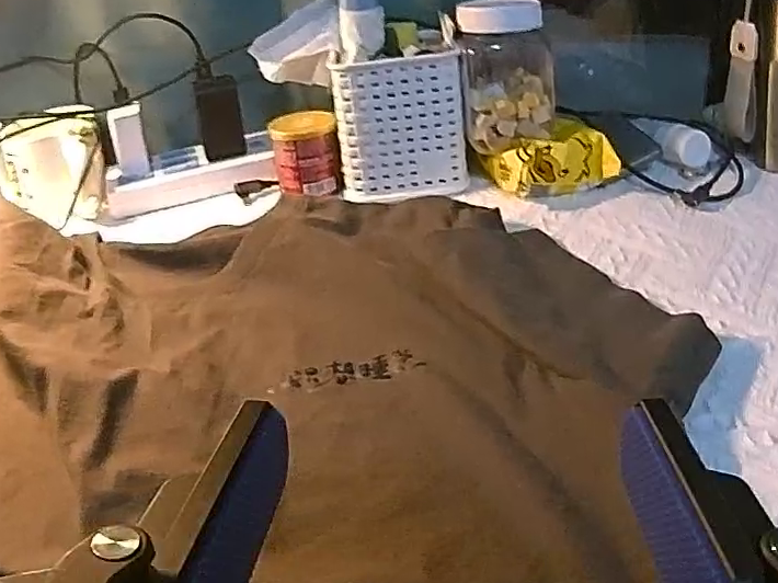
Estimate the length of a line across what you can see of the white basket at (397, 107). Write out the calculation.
Physical size ≈ 9.6 cm
Edge pixels: (338, 132), (463, 120)
Apparent size = √((463 − 338)² + (132 − 120)²) = 126 px
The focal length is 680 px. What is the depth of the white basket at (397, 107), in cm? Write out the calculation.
Distance from the camera = focal length × physical size ÷ apparent size = 680 × 9.6 ÷ 126 = 51.8 cm
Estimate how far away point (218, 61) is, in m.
0.556
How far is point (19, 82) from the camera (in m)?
0.565
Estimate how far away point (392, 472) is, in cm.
28.1
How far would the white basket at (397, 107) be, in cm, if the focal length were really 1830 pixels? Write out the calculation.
Distance from the camera = focal length × physical size ÷ apparent size = 1830 × 9.6 ÷ 126 = 139.4 cm
